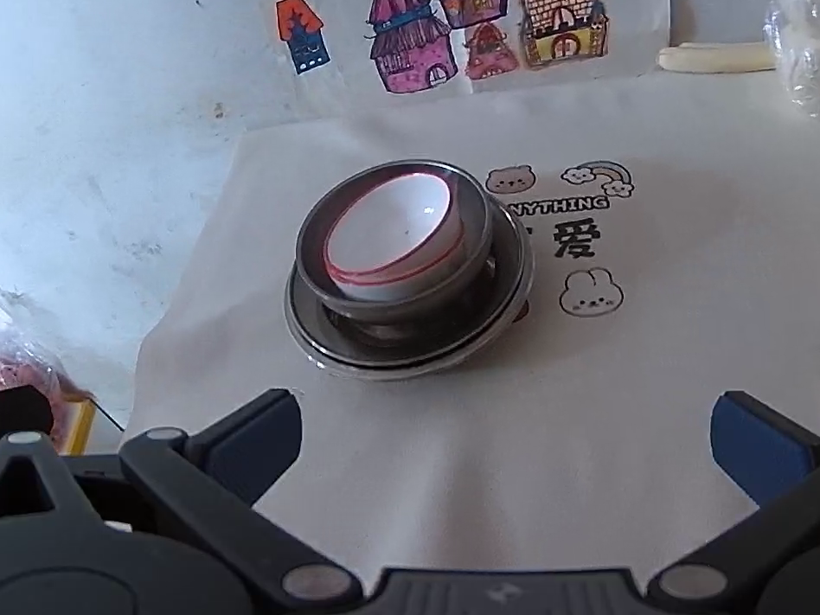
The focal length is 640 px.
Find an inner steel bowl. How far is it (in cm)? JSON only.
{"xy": [477, 215], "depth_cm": 39.1}
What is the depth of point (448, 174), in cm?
41.3
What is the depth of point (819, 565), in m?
0.054
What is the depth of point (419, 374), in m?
0.353
